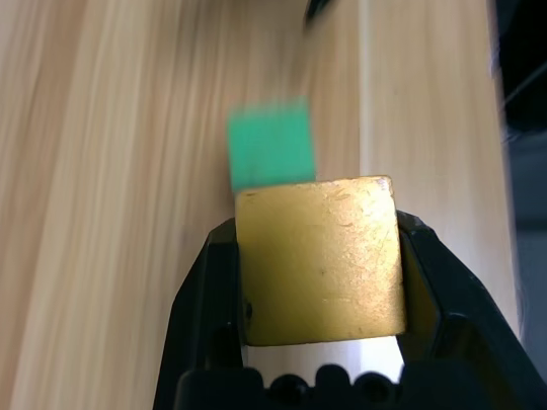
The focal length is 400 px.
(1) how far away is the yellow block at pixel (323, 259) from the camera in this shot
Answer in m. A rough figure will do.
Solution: 0.10
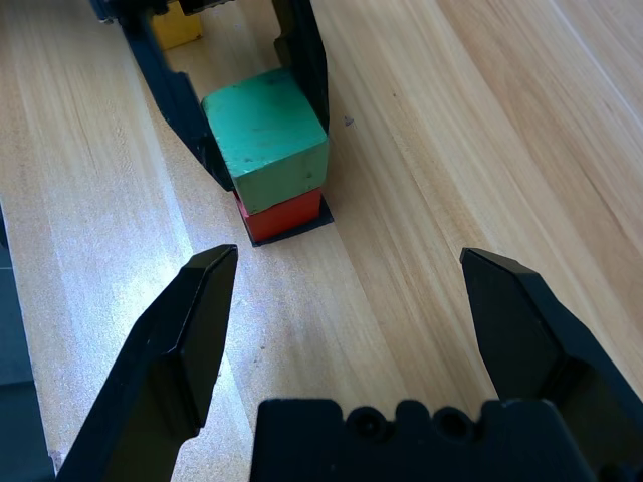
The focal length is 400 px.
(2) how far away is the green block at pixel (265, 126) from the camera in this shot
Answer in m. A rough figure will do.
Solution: 0.16
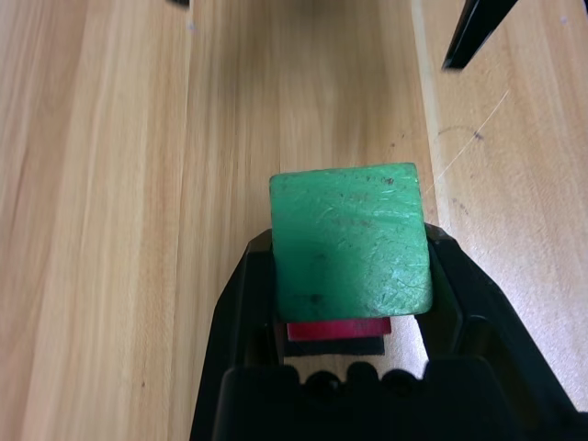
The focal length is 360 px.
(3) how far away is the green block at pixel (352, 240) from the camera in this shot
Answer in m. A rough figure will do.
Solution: 0.10
